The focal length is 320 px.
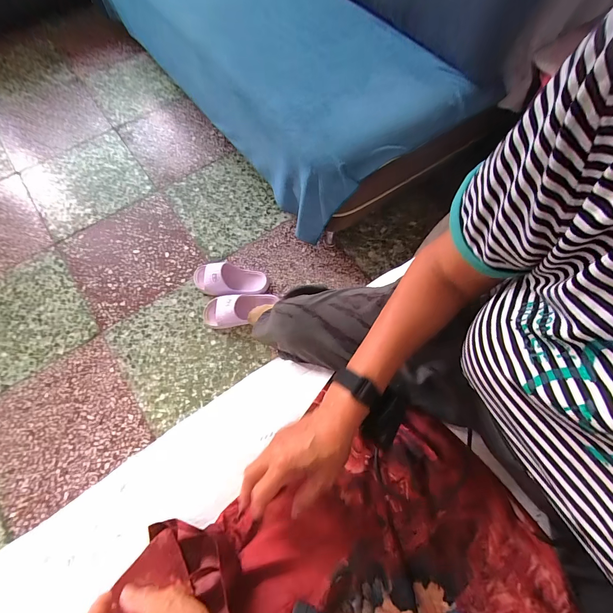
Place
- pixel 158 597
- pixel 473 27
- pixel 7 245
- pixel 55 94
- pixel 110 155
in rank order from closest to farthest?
pixel 158 597 < pixel 473 27 < pixel 7 245 < pixel 110 155 < pixel 55 94

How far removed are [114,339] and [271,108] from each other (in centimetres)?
78.3

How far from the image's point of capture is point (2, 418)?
0.86m

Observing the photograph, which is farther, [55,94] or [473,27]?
[55,94]

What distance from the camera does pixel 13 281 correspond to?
102.1cm

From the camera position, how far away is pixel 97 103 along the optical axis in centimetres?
133.1

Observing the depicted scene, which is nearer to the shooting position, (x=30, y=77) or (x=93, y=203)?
(x=93, y=203)

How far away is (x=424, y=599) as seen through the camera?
1.202 feet

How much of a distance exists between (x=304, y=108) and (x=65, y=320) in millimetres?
919

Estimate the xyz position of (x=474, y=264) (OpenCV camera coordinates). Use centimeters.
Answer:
(16.2, -4.0, 30.7)

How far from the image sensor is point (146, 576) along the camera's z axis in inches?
14.51

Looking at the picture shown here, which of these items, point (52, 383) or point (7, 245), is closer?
point (52, 383)

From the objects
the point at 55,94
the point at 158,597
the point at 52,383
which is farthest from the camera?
the point at 55,94

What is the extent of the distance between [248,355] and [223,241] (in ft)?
1.34

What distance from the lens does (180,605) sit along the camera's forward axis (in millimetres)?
271

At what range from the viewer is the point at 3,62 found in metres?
1.44

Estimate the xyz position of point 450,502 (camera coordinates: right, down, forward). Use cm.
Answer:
(18.3, 25.0, 40.7)

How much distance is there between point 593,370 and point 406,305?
17.9 cm

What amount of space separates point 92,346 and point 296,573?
2.857 feet

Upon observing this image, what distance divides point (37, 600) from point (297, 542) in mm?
324

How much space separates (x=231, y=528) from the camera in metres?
0.39

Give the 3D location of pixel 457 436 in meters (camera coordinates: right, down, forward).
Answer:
(0.213, 0.184, 0.451)

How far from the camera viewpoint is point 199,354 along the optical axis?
3.116 feet
